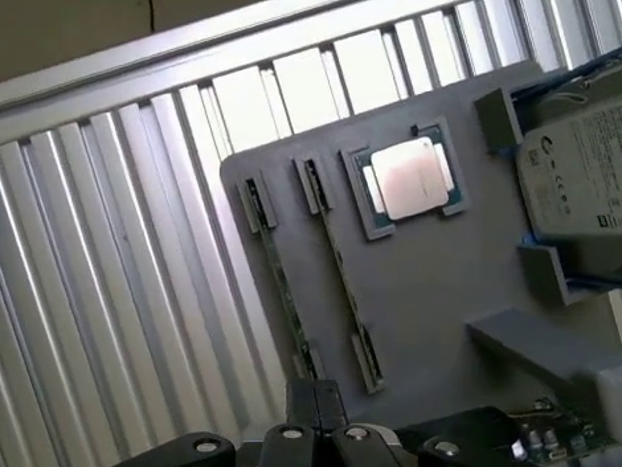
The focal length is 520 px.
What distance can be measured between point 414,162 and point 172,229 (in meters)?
0.153

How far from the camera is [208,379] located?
0.325 m

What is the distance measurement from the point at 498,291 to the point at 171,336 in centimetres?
20.6

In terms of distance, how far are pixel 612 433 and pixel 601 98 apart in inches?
5.42

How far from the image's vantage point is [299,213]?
1.056 ft

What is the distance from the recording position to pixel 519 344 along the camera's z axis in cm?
26.9

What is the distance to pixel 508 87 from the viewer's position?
291 millimetres

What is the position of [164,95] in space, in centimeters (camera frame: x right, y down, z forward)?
(-9.2, -8.6, 32.1)

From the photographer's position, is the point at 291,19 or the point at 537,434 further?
the point at 291,19

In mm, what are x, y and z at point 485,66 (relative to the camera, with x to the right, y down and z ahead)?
(108, -104, 335)

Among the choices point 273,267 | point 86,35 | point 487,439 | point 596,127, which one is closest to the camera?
point 596,127

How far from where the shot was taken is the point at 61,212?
1.043 feet

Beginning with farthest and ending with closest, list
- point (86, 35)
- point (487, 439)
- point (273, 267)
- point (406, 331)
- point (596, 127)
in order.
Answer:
1. point (86, 35)
2. point (406, 331)
3. point (273, 267)
4. point (487, 439)
5. point (596, 127)

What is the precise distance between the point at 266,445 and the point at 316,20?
0.285m

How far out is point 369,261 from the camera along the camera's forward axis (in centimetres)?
32.5

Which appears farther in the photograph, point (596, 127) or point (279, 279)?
point (279, 279)

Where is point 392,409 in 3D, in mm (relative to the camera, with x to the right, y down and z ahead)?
(50, 110, 327)

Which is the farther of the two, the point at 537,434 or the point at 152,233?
the point at 152,233

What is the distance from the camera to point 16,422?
12.48 inches

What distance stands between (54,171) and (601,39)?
354 millimetres

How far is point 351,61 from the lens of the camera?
329 millimetres

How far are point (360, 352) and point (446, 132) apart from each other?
13.9 centimetres

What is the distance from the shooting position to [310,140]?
1.056 ft
